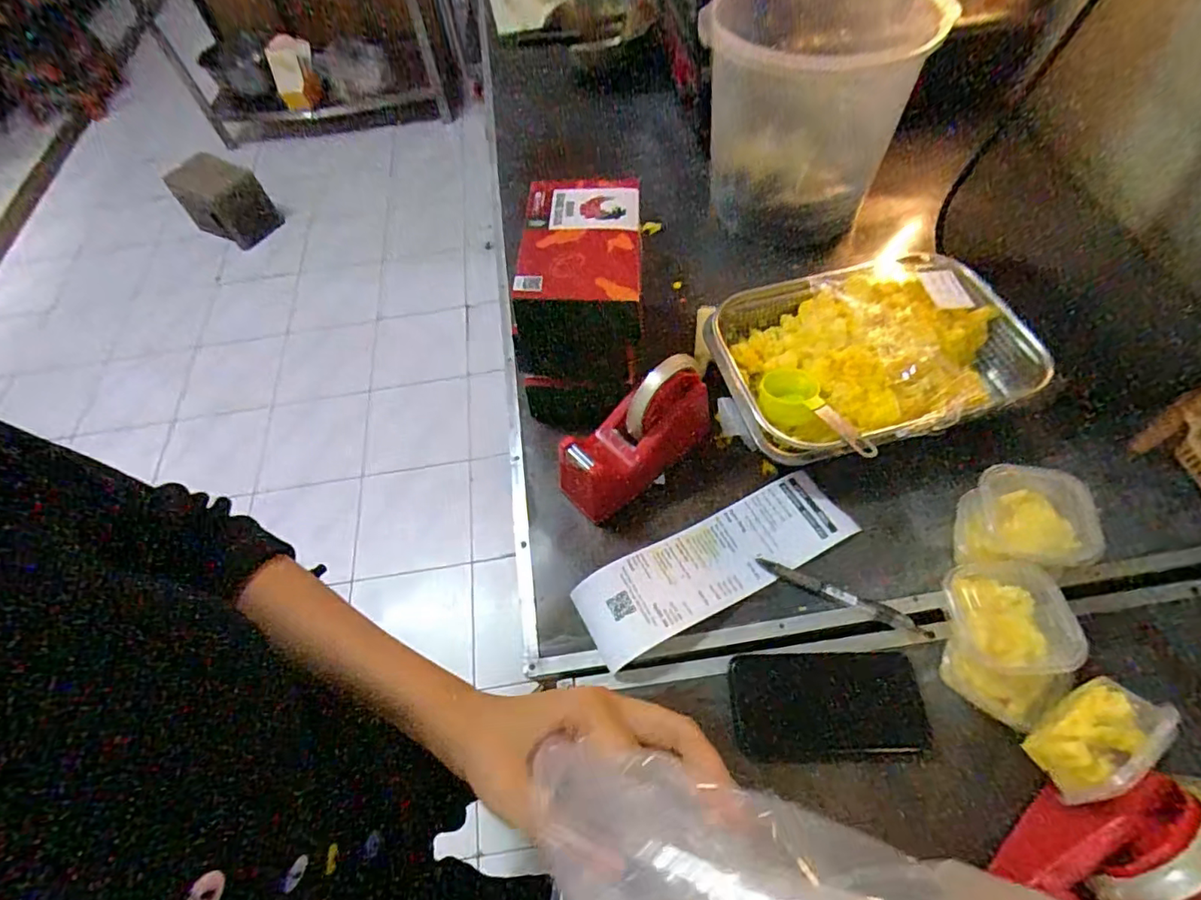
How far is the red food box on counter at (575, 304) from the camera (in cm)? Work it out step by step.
Edge pixels: (575, 179), (575, 431)
Physical size ~ 26.7 cm
Size in the image = 431 - 179 = 252 px
Focal length ~ 550 px
Depth = focal length * physical size / size in the image = 550 * 26.7 / 252 = 58.3 cm
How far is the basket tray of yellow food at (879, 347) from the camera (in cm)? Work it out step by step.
Edge pixels: (742, 437), (1031, 330)
Physical size ~ 31.9 cm
Size in the image = sqrt((1031 - 742)**2 + (437 - 330)**2) = 308 px
Depth = focal length * physical size / size in the image = 550 * 31.9 / 308 = 57.0 cm
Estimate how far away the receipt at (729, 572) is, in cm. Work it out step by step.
Edge pixels: (588, 632), (826, 497)
Physical size ~ 24.5 cm
Size in the image = sqrt((826 - 588)**2 + (632 - 497)**2) = 274 px
Depth = focal length * physical size / size in the image = 550 * 24.5 / 274 = 49.2 cm
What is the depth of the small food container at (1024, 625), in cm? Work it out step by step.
Edge pixels: (949, 630), (1083, 630)
Physical size ~ 9.9 cm
Size in the image = 1083 - 949 = 134 px
Depth = focal length * physical size / size in the image = 550 * 9.9 / 134 = 40.6 cm
